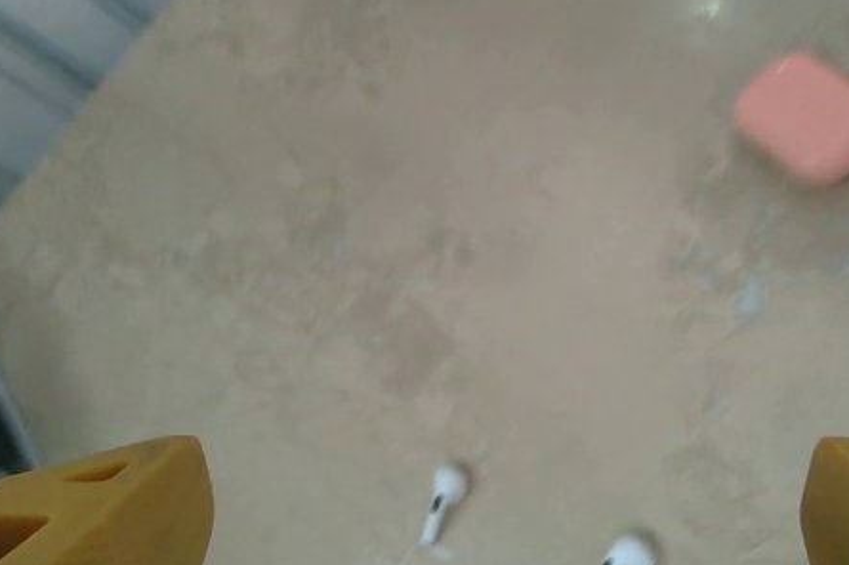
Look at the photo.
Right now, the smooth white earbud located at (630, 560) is 8.2 in from the gripper tips.
